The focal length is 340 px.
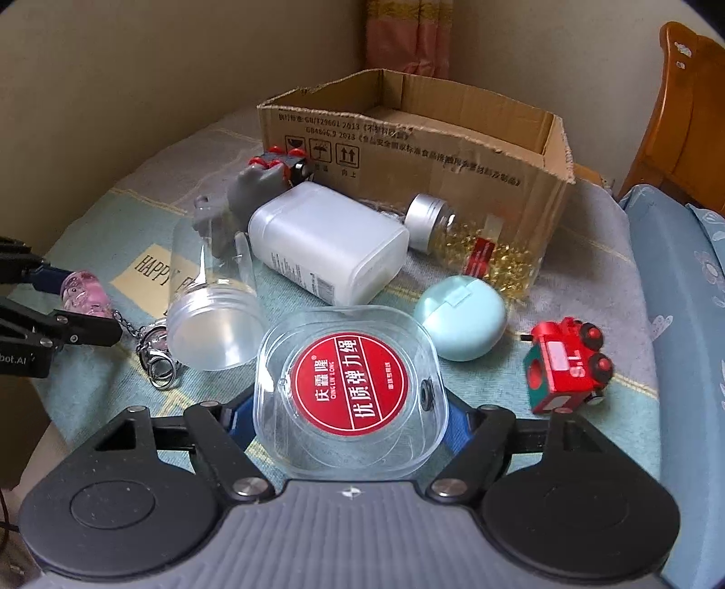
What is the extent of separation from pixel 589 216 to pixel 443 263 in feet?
0.758

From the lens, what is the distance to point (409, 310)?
208mm

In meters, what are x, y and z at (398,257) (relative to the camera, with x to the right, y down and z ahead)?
(0.029, -0.034, 0.208)

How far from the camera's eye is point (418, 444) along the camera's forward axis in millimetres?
106

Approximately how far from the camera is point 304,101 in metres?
0.285

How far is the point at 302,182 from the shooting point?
0.238 meters

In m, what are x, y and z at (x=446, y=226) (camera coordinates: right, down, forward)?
(0.060, -0.054, 0.205)

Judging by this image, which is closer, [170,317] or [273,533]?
[273,533]

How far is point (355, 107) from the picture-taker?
371mm

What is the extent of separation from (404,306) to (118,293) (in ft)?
0.691

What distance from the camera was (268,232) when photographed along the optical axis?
197 mm

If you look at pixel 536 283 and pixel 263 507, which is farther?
pixel 536 283

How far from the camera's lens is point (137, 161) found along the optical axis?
15.14 inches

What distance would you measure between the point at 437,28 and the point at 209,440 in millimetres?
1007

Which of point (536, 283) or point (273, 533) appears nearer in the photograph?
point (273, 533)

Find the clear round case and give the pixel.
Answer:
[349, 394]

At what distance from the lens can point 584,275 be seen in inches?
9.25

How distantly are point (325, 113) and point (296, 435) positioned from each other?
220 mm
